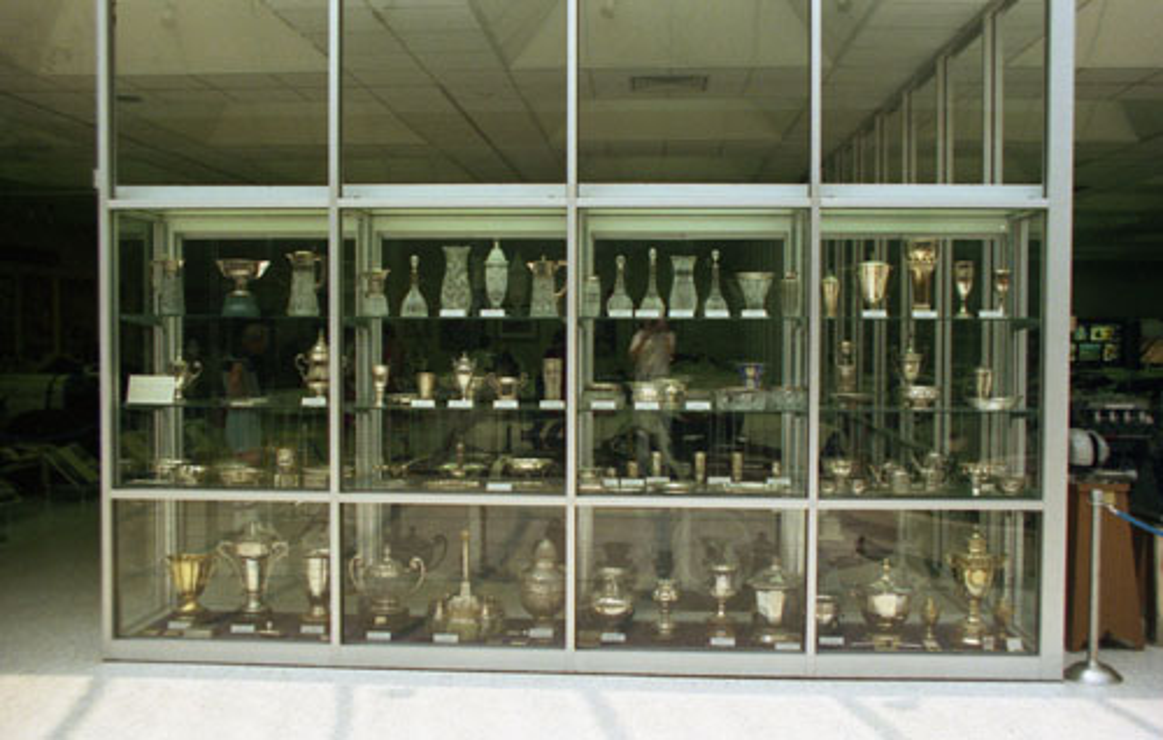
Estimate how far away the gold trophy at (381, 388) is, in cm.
405.9
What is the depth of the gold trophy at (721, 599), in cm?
399.4
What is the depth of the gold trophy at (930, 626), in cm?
394.4
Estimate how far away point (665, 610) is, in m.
3.965
